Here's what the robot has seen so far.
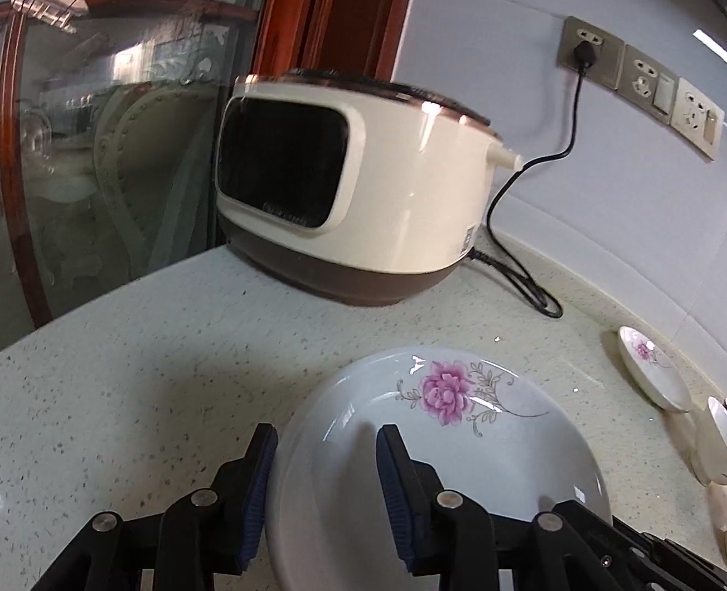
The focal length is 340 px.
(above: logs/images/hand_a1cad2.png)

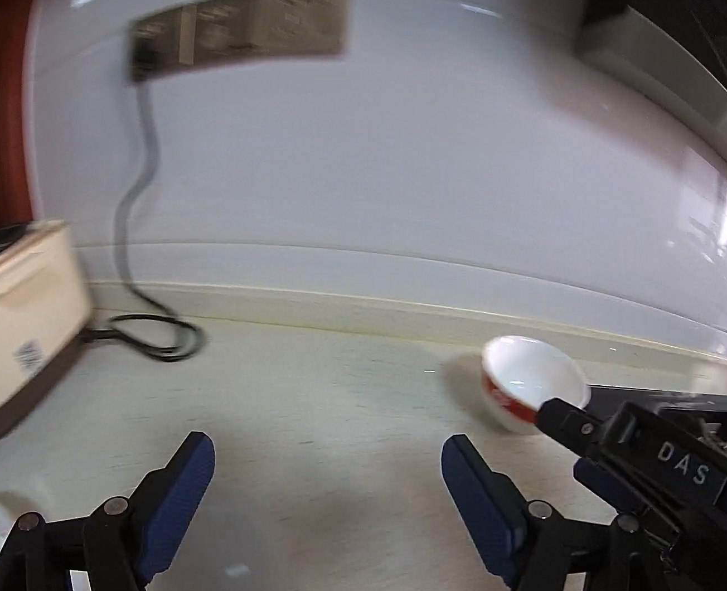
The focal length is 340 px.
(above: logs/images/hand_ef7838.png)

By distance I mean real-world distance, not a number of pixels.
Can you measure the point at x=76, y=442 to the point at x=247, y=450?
In the real scene, the point at x=76, y=442 and the point at x=247, y=450 are separated by 15.9 cm, point to point.

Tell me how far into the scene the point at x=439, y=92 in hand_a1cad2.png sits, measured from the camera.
The z-distance from the camera to the point at x=439, y=92 in hand_a1cad2.png is 41.5 cm.

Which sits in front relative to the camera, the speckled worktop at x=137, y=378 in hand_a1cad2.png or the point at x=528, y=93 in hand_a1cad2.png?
Depth-wise, of the speckled worktop at x=137, y=378 in hand_a1cad2.png and the point at x=528, y=93 in hand_a1cad2.png, the nearer is the speckled worktop at x=137, y=378 in hand_a1cad2.png.

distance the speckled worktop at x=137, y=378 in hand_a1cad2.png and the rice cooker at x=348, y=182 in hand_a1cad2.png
Going straight from the speckled worktop at x=137, y=378 in hand_a1cad2.png to the rice cooker at x=348, y=182 in hand_a1cad2.png covers 16.3 cm.

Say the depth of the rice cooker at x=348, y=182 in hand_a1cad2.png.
Looking through the camera, the rice cooker at x=348, y=182 in hand_a1cad2.png is about 19.0 cm away.

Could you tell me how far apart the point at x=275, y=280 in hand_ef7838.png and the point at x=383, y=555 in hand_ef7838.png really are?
The straight-line distance between the point at x=275, y=280 in hand_ef7838.png and the point at x=383, y=555 in hand_ef7838.png is 29.8 cm.

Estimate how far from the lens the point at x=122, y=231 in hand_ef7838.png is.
The camera depth at the point at x=122, y=231 in hand_ef7838.png is 35.3 cm.

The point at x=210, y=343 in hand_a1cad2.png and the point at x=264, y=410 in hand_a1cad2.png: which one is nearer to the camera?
Checking the point at x=210, y=343 in hand_a1cad2.png against the point at x=264, y=410 in hand_a1cad2.png, the one with less depth is the point at x=264, y=410 in hand_a1cad2.png.

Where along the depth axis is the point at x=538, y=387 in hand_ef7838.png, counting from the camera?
The point at x=538, y=387 in hand_ef7838.png lies at roughly 29.9 cm from the camera.

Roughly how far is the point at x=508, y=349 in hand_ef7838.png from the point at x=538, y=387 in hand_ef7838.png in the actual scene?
The point at x=508, y=349 in hand_ef7838.png and the point at x=538, y=387 in hand_ef7838.png are 5.7 cm apart.

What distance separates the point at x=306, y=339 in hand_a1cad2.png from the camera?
Seen from the camera, the point at x=306, y=339 in hand_a1cad2.png lies at a depth of 21.9 cm.

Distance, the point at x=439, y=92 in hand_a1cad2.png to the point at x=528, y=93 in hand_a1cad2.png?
The point at x=439, y=92 in hand_a1cad2.png and the point at x=528, y=93 in hand_a1cad2.png sit about 12.4 cm from each other.

